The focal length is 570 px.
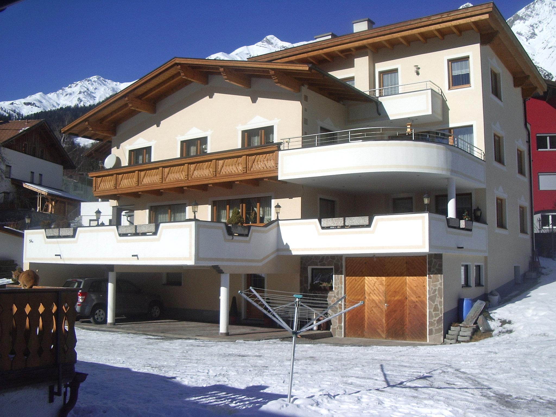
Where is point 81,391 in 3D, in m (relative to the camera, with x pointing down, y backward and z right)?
(2.89, -9.05, -3.11)

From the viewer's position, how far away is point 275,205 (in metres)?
20.2

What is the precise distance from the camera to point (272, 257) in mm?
19953

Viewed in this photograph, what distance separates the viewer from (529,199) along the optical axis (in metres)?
28.0

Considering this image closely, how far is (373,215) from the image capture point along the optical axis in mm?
18328

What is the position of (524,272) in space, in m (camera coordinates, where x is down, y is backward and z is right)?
(2.90, -26.02, 11.16)

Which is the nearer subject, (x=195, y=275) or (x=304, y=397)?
(x=304, y=397)

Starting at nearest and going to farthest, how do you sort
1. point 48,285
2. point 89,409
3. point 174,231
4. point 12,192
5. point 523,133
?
1. point 89,409
2. point 174,231
3. point 48,285
4. point 523,133
5. point 12,192

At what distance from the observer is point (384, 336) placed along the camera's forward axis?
19.3m

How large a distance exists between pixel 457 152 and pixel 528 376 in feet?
30.5

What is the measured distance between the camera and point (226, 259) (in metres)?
18.1

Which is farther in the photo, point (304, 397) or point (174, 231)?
point (174, 231)

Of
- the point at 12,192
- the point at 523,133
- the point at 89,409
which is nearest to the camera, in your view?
the point at 89,409

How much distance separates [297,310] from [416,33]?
16311mm

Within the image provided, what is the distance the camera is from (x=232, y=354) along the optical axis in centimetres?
1392

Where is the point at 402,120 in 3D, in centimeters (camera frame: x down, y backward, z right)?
(-351, -2292, 498)

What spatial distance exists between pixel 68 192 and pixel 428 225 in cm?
3829

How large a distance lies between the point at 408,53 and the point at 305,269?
999 cm

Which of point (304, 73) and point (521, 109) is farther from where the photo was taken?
point (521, 109)

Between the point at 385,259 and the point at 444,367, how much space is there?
6944 millimetres

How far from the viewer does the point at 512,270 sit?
24.5 meters

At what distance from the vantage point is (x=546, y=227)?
33.1 meters

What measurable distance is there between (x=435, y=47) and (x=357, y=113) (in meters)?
3.98
